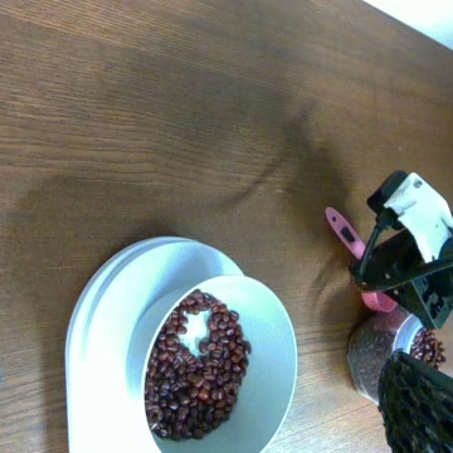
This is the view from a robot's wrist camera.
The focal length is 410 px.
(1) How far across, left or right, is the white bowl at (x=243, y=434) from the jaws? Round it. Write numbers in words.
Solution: Right by three centimetres
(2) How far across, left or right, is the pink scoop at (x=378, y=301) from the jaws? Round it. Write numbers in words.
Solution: Right by twenty centimetres
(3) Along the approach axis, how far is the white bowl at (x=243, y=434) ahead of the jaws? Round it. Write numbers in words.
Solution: Eleven centimetres
